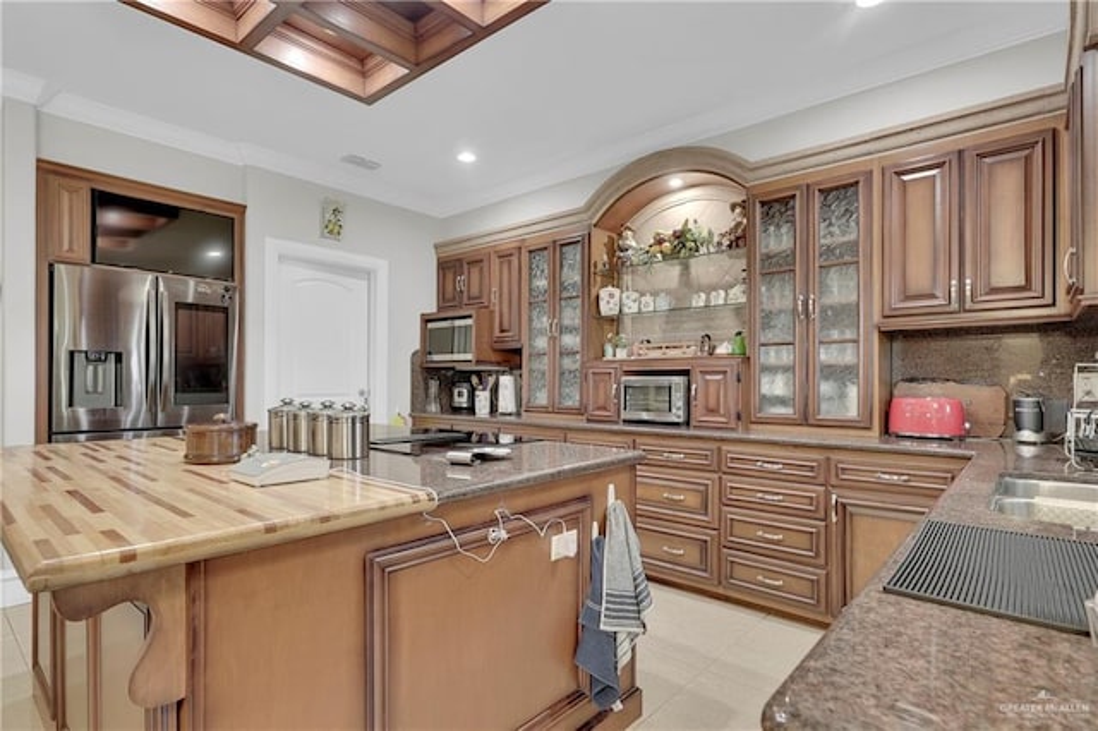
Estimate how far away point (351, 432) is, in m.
1.780
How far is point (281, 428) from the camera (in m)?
1.961
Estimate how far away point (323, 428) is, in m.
1.818
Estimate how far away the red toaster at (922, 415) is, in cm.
280.5
